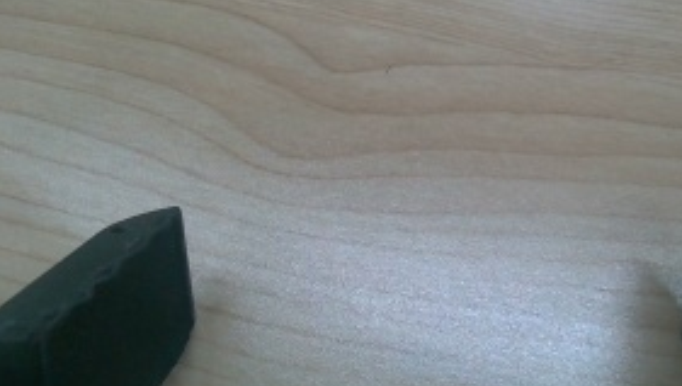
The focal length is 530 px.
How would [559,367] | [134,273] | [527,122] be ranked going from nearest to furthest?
[134,273] → [559,367] → [527,122]

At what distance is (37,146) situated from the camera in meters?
0.13

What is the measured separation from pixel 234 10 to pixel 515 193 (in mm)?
85

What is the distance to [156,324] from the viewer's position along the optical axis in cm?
7.8

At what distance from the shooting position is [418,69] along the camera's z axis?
0.416ft

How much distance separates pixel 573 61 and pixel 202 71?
0.09 metres

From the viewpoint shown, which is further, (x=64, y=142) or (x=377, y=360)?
(x=64, y=142)

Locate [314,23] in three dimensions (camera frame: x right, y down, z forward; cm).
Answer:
(-0.7, -4.3, 13.6)

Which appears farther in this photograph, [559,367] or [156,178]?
[156,178]

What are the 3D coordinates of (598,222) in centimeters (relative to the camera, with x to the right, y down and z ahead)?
(5.4, 0.6, 10.6)

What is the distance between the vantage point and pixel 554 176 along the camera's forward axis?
11.1 centimetres

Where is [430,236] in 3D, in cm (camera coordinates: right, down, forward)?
(1.9, 0.9, 10.8)

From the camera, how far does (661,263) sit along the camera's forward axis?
0.329 ft

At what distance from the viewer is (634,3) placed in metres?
0.13

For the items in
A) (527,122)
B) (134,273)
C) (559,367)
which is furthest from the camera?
(527,122)

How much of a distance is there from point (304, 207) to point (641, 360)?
0.237ft

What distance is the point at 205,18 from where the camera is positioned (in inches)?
5.50

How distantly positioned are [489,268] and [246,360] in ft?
0.16

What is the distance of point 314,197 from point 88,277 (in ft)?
0.18

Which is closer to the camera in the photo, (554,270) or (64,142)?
(554,270)

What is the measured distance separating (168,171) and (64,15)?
5.8cm

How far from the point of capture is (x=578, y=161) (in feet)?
0.37

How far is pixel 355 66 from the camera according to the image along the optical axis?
0.13 meters
